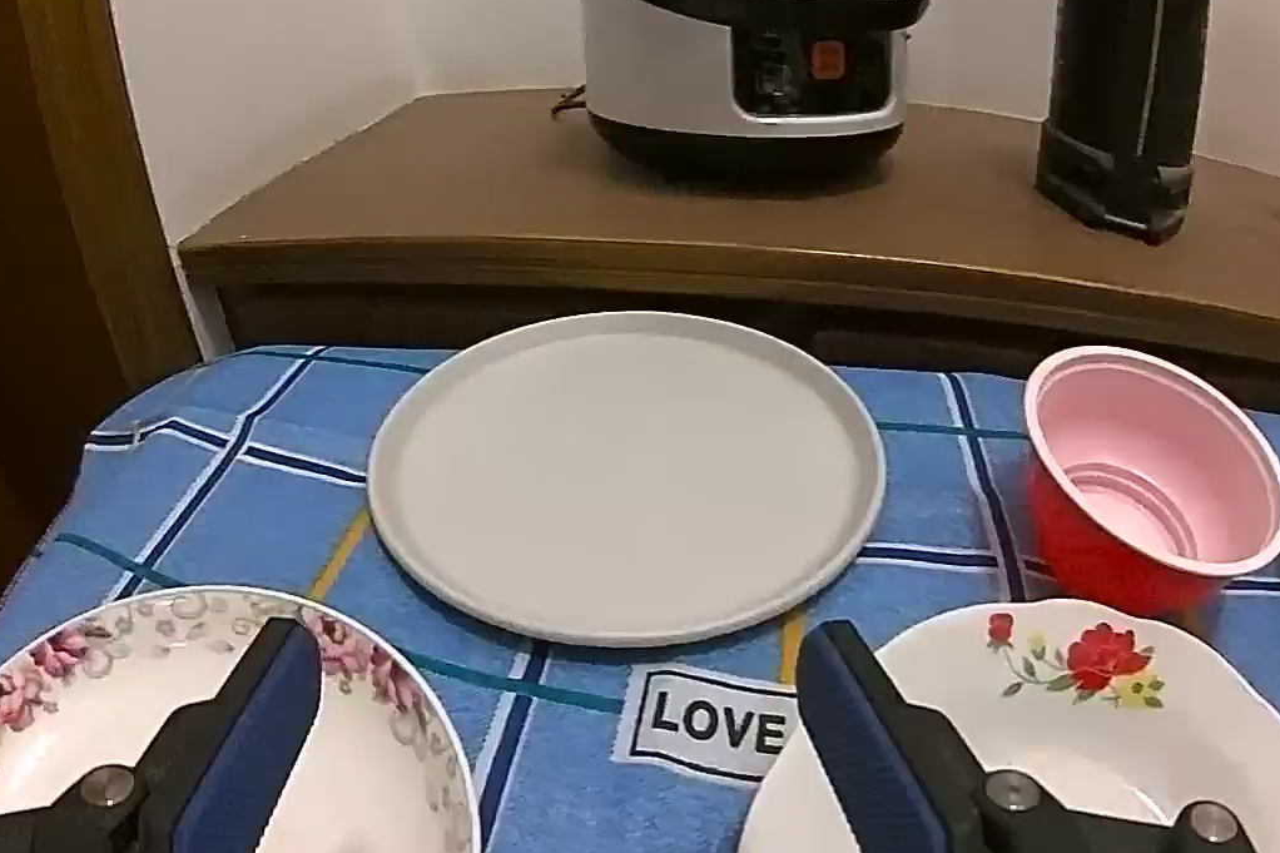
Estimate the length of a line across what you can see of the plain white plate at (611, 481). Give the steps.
True span ≈ 20.0 cm
Edges: (368, 479), (883, 479)
Span in pixels = 883 - 368 = 515 px
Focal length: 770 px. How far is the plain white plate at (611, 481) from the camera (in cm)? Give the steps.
Depth = focal length × true span / span in pixels = 770 × 20.0 / 515 = 29.9 cm
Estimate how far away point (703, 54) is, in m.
0.376
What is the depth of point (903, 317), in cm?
36.3
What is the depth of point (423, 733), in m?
0.187
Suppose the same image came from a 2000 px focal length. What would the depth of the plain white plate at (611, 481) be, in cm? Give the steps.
Depth = focal length × true span / span in pixels = 2000 × 20.0 / 515 = 77.7 cm
